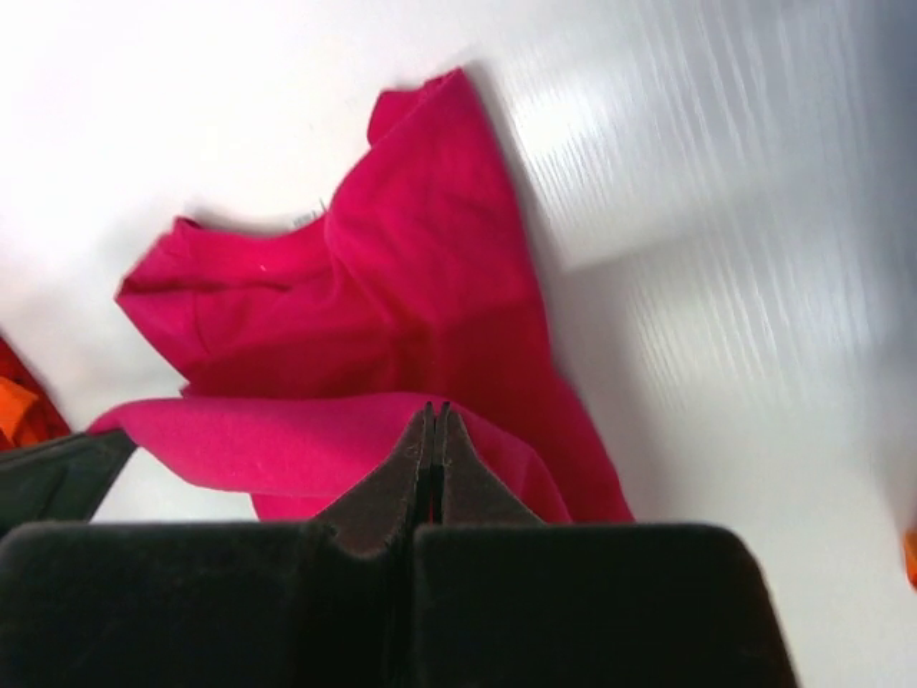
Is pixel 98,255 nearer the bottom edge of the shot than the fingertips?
No.

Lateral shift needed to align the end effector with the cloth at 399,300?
Left 2.2 cm.

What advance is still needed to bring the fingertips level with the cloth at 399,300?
About 9.7 cm.

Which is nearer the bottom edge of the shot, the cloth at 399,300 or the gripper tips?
The gripper tips.

